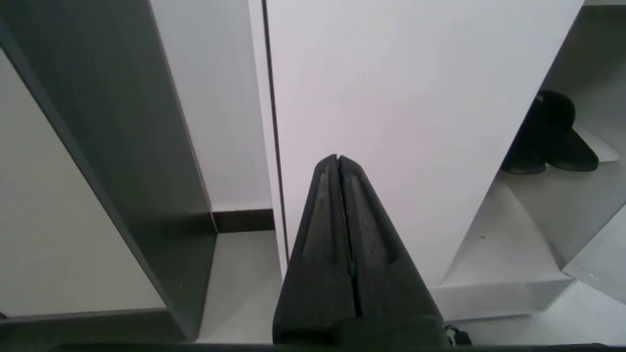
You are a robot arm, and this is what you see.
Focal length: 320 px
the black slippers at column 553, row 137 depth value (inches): 17.3
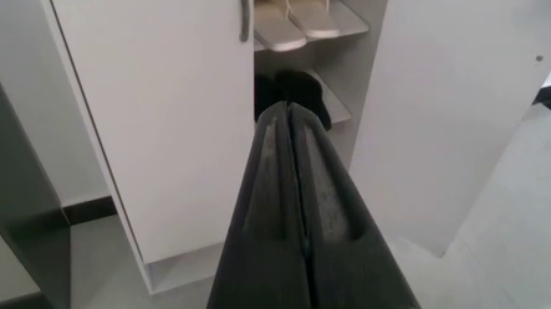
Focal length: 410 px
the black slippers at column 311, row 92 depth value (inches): 33.1
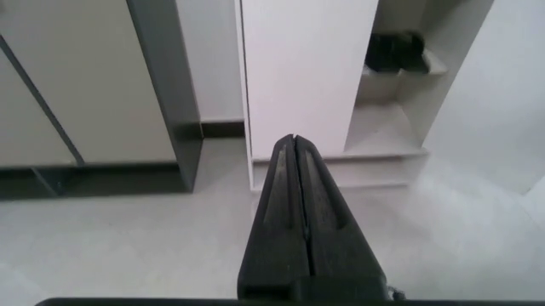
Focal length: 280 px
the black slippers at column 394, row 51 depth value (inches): 26.3
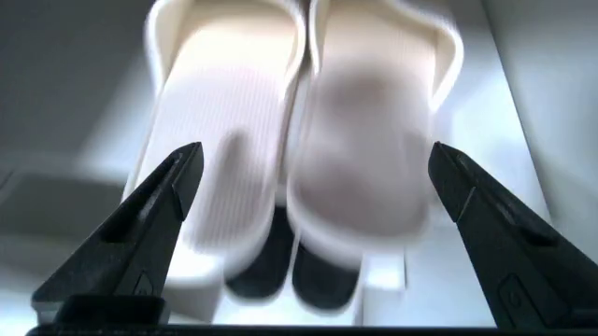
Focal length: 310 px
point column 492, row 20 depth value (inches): 10.1
